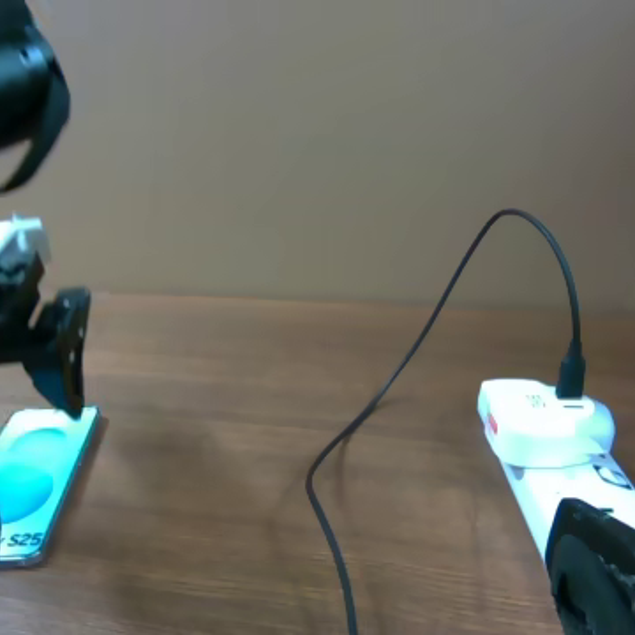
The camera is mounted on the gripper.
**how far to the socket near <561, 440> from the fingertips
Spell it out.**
Twenty-nine centimetres.

